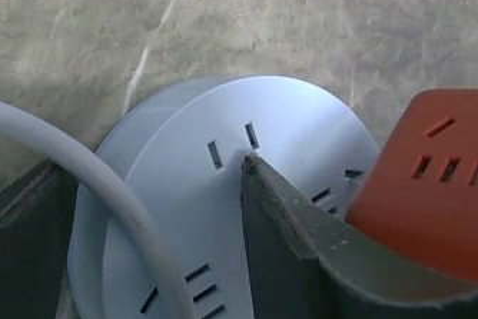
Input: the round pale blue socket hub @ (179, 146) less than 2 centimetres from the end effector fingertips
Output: Yes.
